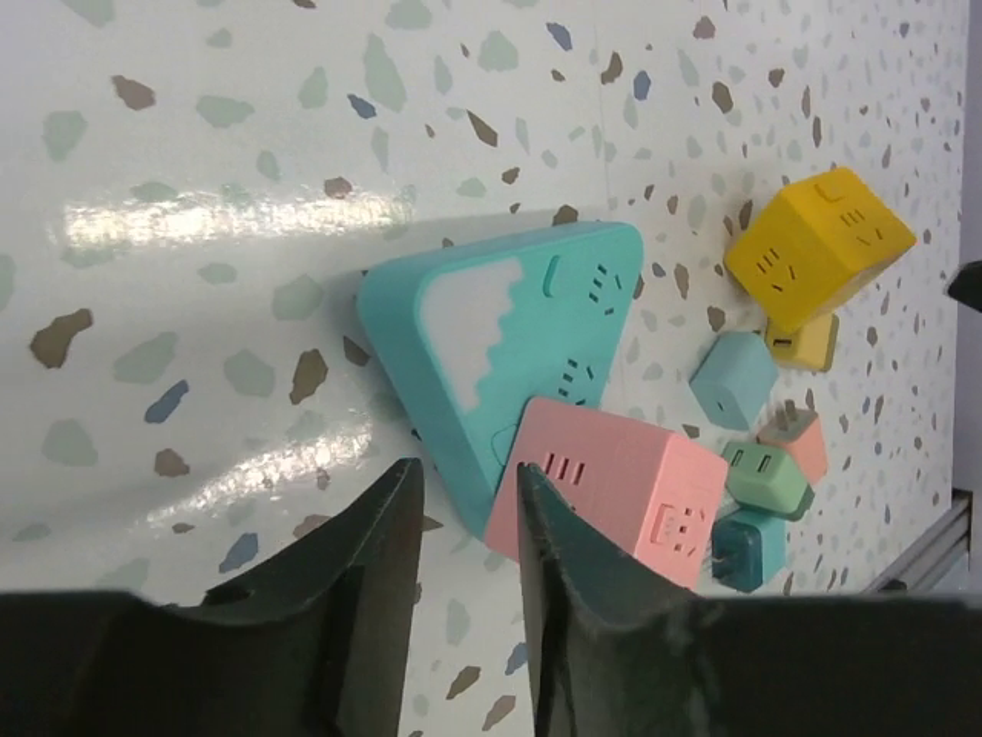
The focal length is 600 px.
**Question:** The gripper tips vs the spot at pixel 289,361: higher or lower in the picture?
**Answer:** lower

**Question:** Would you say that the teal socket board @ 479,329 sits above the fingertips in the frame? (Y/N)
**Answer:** Y

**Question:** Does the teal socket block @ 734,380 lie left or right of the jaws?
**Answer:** right

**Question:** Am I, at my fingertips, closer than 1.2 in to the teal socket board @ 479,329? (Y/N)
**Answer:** N

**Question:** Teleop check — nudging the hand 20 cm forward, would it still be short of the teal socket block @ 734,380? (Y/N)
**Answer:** N

